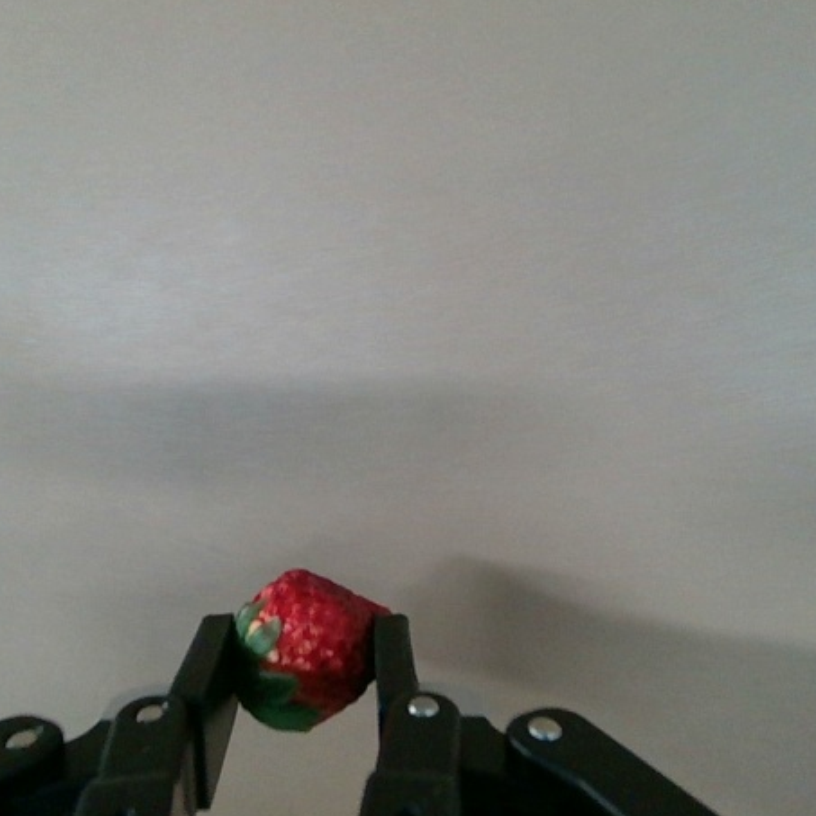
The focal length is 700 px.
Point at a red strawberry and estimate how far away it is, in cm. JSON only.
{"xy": [303, 629], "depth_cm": 14.1}
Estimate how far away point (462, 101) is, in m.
0.20
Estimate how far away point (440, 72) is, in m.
0.20
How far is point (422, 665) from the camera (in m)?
0.21
